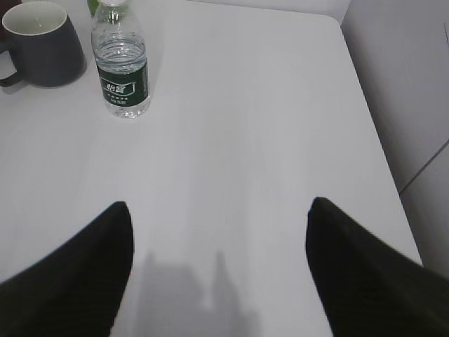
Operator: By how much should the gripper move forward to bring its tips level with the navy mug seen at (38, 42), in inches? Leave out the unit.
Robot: 13.7
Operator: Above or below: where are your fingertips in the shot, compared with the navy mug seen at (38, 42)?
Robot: below
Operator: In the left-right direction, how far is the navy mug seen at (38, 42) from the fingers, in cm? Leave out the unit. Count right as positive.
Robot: -21.6
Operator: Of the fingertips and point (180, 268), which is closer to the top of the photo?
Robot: the fingertips
